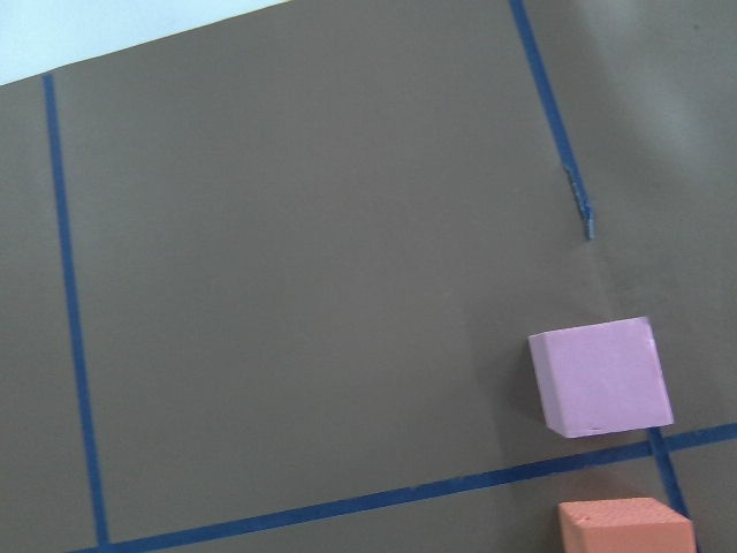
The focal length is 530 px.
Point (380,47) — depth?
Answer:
44.2 centimetres
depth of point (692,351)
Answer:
36.7 centimetres
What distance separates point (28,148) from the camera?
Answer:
47.6 centimetres
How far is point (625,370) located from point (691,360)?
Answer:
8.5 centimetres
